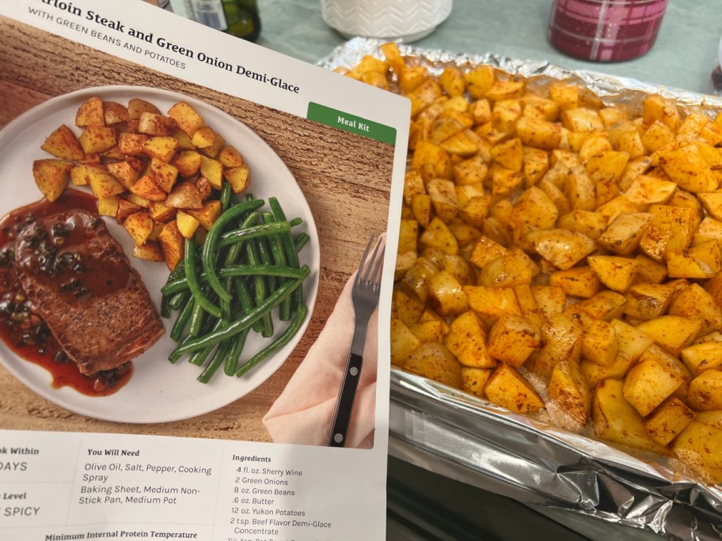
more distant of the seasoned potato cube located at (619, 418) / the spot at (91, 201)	The seasoned potato cube located at (619, 418)
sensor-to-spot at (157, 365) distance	0.213 m
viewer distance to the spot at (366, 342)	0.236 m
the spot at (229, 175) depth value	0.229 m
